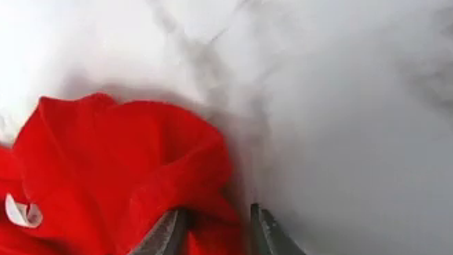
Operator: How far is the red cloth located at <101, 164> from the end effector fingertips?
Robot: About 2.8 inches
